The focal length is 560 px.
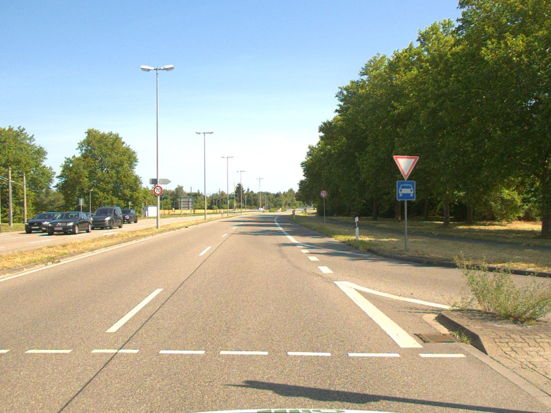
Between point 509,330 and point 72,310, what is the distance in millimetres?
6084

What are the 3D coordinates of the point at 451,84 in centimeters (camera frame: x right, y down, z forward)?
(968, -641, 3064)

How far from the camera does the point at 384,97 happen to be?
47306 mm

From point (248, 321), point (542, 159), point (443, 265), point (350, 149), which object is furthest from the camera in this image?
point (350, 149)

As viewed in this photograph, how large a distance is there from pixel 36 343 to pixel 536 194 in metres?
28.9

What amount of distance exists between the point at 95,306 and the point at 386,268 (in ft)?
26.4

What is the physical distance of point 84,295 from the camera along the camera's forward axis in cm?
982

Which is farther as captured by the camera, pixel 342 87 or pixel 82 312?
pixel 342 87

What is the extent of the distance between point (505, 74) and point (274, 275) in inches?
801

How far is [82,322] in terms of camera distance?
7537 millimetres

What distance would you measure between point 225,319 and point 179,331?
939 mm

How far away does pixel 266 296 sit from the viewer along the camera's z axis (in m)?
9.61

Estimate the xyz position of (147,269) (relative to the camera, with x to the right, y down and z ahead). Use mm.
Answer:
(-3209, 1510, 13944)

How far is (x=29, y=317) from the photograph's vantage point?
786 centimetres

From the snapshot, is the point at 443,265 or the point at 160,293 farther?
the point at 443,265

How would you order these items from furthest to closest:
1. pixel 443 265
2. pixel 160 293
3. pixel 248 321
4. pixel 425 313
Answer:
1. pixel 443 265
2. pixel 160 293
3. pixel 425 313
4. pixel 248 321

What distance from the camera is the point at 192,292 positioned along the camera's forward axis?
10.2 m

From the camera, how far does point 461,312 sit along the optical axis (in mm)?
7751

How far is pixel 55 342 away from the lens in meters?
6.38

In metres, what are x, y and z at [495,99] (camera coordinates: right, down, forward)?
(11.48, -5.33, 29.04)

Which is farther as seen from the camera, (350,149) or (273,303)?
(350,149)

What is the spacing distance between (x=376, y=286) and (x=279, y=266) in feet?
13.9

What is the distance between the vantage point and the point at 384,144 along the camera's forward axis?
159 ft
